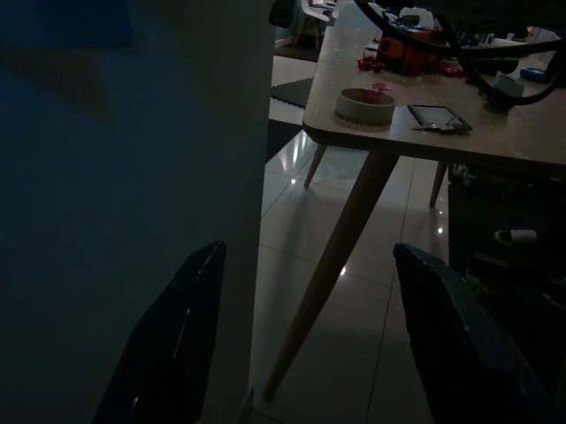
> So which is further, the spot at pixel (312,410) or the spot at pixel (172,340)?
the spot at pixel (312,410)
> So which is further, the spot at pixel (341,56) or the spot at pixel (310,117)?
the spot at pixel (341,56)
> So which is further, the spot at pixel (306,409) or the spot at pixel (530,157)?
the spot at pixel (306,409)
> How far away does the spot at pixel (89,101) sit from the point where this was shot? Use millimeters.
190 mm
